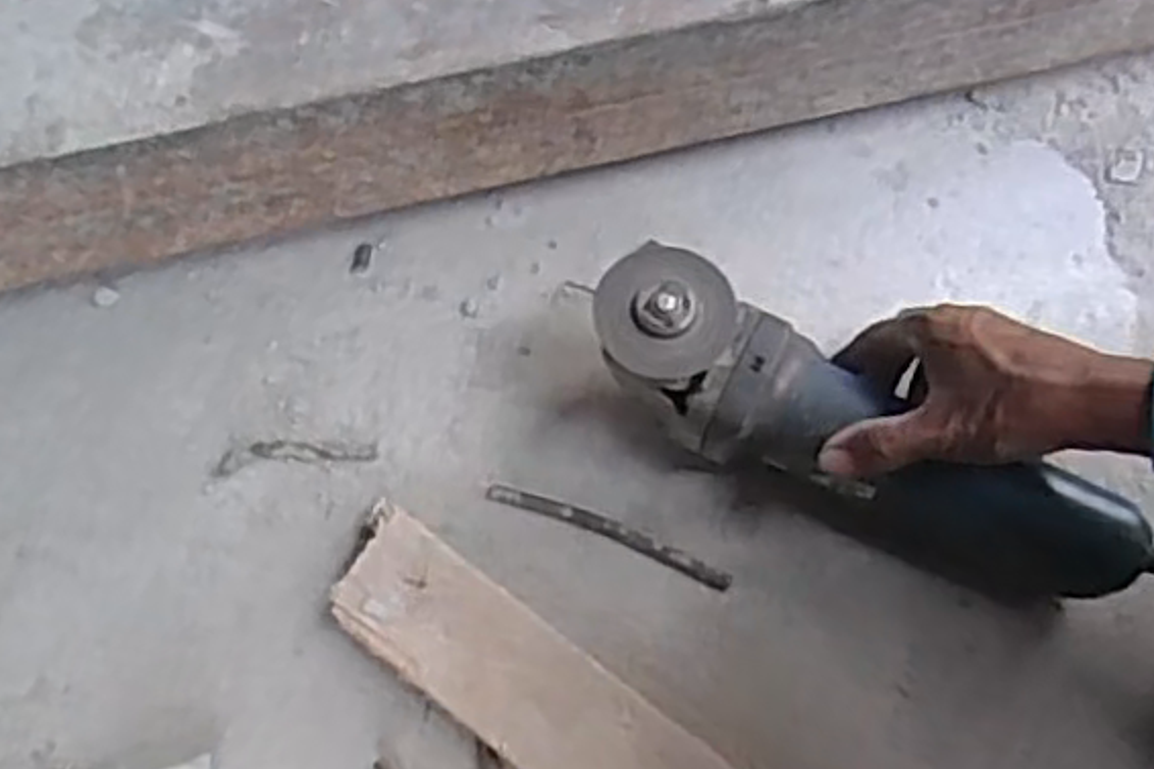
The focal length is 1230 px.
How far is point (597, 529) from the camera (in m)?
0.63
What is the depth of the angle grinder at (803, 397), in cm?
60.3
